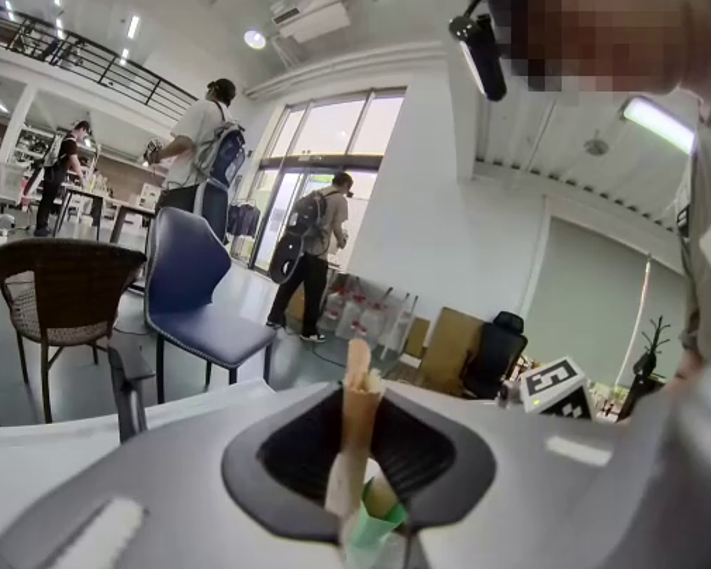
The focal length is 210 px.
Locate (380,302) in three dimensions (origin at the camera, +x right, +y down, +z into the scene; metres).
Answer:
(0.283, 0.197, 2.356)

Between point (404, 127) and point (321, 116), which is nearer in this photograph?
point (404, 127)

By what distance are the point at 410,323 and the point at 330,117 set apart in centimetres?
423.1

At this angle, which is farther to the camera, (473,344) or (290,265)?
(473,344)

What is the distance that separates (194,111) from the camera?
849mm

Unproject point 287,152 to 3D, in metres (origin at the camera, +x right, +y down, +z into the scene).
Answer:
(-1.429, -2.815, 3.976)

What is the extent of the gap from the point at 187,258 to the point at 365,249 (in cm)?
234.3

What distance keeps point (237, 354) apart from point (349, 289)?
1.99m

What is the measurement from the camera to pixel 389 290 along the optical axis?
7.631 ft

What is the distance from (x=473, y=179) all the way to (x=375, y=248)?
1.58 metres

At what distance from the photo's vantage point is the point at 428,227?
8.412 ft

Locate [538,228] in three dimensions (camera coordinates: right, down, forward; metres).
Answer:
(2.171, -0.650, 2.040)

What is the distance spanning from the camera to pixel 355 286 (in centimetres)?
253.5

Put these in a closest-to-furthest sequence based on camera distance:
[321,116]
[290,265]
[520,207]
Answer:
[290,265]
[520,207]
[321,116]

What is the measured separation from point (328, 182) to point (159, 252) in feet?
11.37

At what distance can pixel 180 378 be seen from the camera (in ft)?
2.81

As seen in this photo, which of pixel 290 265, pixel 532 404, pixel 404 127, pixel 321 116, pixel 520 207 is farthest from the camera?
pixel 321 116

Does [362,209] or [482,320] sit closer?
[482,320]

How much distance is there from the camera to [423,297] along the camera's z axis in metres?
2.55

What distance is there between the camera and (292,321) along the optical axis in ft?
7.64

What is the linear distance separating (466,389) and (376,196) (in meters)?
2.59

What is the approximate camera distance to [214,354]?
0.55m

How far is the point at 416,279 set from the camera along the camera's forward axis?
2592 millimetres
